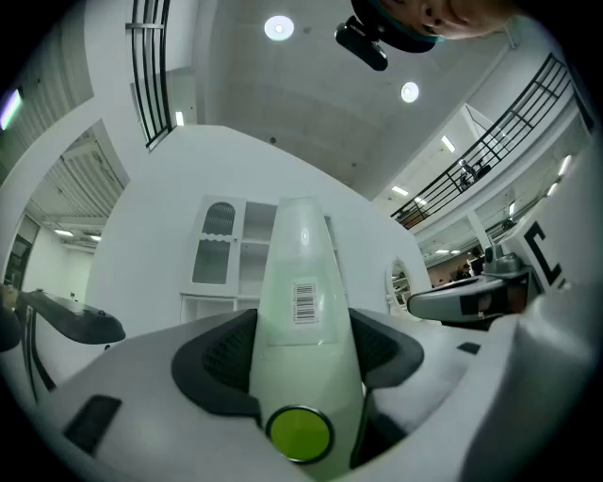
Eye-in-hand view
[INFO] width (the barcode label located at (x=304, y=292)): 1.4 cm
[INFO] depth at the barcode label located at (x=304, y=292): 8.6 cm
